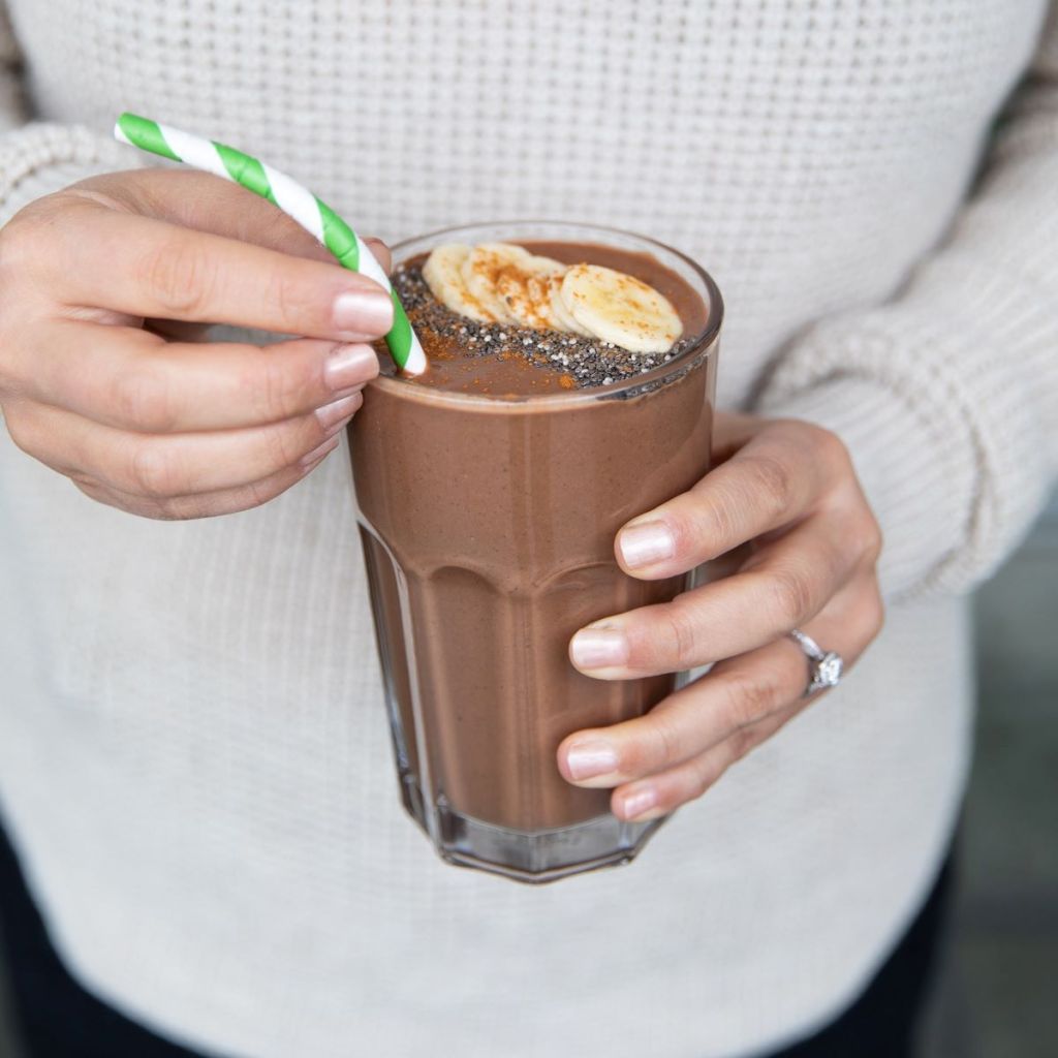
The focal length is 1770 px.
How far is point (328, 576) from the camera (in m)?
0.542
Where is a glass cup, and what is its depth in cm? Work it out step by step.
Pixel: (519, 577)
Opposite edges: (481, 868), (566, 227)
Size in the image = √((566 − 481)² + (868 − 227)²) = 647 px
Actual size ≈ 16.0 cm
Distance from the camera = focal length × actual size ÷ size in the image = 1770 × 16.0 ÷ 647 = 43.8 cm
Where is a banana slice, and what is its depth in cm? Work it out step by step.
Pixel: (620, 309)
Opposite edges: (562, 279), (677, 338)
Size in the image = √((677 − 562)² + (338 − 279)²) = 129 px
Actual size ≈ 3.1 cm
Distance from the camera = focal length × actual size ÷ size in the image = 1770 × 3.1 ÷ 129 = 42.5 cm
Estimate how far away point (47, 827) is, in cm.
63.9
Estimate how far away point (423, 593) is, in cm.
44.8
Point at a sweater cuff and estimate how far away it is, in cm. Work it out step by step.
Pixel: (892, 475)
Opposite edges: (833, 378), (944, 566)
Size in the image = √((944 − 833)² + (566 − 378)²) = 218 px
Actual size ≈ 6.5 cm
Distance from the camera = focal length × actual size ÷ size in the image = 1770 × 6.5 ÷ 218 = 52.8 cm
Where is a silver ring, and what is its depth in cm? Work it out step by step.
Pixel: (818, 663)
Opposite edges: (796, 628), (832, 686)
Size in the image = √((832 − 796)² + (686 − 628)²) = 68 px
Actual size ≈ 1.8 cm
Distance from the camera = focal length × actual size ÷ size in the image = 1770 × 1.8 ÷ 68 = 46.9 cm
